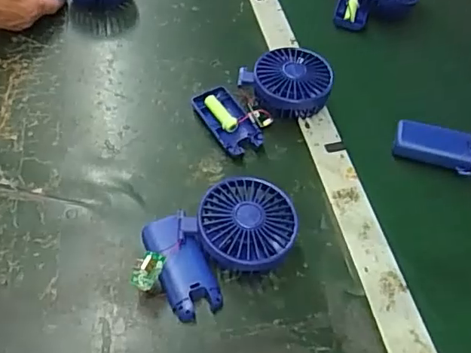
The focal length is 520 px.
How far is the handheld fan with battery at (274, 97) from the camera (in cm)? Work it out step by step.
Endpoints: (210, 133), (326, 61)
Real size ≈ 15.5 cm
Size in the image = √((326 − 210)² + (133 − 61)²) = 137 px
Distance = focal length × real size ÷ size in the image = 520 × 15.5 ÷ 137 = 58.8 cm
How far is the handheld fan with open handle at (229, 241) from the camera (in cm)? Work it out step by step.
Endpoints: (158, 282), (292, 202)
Real size ≈ 13.8 cm
Size in the image = √((292 − 158)² + (282 − 202)²) = 156 px
Distance = focal length × real size ÷ size in the image = 520 × 13.8 ÷ 156 = 46.0 cm
